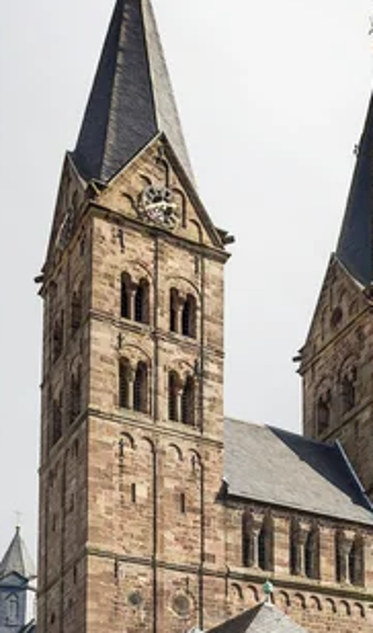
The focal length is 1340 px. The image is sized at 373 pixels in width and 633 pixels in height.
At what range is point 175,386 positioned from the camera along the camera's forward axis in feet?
157

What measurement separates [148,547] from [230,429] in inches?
327

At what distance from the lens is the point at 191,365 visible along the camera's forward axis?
48403mm

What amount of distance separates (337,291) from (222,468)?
13.4m

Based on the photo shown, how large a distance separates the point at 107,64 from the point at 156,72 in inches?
79.6

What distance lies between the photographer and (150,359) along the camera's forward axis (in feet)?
156

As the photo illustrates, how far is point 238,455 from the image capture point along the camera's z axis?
49.5m

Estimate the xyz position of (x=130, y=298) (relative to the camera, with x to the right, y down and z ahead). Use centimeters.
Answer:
(-201, -65, 4822)

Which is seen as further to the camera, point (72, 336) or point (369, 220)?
point (369, 220)

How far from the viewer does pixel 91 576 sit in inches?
1684

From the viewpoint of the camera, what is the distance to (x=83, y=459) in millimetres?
45124

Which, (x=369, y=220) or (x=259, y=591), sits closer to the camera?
(x=259, y=591)

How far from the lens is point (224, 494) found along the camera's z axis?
46.6 metres

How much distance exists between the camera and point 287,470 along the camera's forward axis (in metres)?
50.2

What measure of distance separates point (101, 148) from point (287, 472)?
1401cm

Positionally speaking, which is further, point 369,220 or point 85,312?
point 369,220

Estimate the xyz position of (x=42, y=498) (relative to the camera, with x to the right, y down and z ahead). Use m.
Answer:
(-5.33, 6.72, 49.33)

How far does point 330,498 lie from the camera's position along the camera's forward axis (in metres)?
49.7

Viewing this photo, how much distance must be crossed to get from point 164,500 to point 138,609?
3947mm

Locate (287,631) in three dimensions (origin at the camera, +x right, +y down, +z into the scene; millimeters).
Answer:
(2907, 9033, 37989)

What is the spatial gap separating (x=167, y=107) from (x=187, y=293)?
28.2 ft
